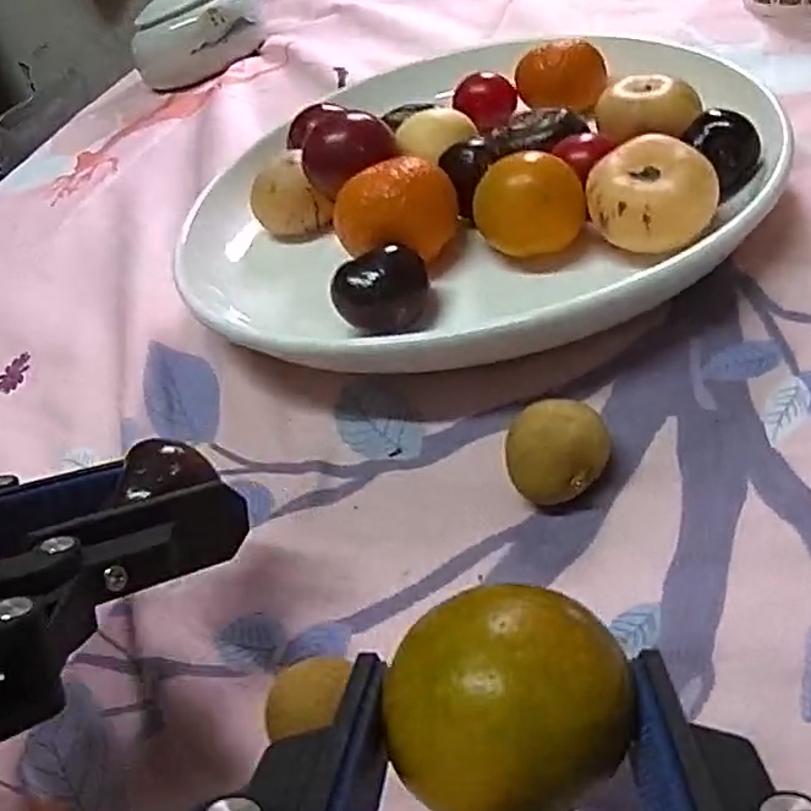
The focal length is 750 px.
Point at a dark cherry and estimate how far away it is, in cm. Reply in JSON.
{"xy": [377, 289], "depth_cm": 23.8}
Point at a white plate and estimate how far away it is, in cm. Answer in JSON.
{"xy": [248, 283], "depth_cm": 29.3}
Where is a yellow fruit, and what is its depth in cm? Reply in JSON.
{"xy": [507, 697], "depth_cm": 10.9}
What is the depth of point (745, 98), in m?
0.28
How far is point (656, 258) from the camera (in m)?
0.25
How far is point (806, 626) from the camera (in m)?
0.16
